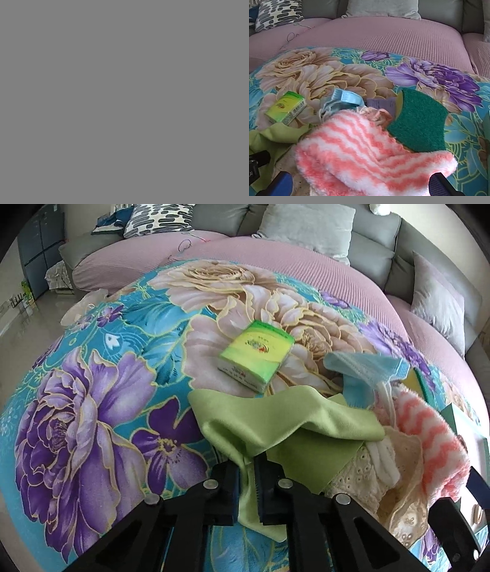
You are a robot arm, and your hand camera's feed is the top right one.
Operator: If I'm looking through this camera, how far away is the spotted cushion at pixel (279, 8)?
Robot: 93.5 centimeters
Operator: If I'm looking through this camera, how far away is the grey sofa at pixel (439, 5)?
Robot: 74.9 centimeters
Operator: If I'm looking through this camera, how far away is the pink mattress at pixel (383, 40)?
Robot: 49.7 centimeters
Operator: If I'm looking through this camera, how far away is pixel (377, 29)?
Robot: 59.0 centimeters
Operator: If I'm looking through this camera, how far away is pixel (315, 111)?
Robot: 26.1 centimeters
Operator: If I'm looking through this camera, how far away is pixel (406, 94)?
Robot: 21.2 centimeters
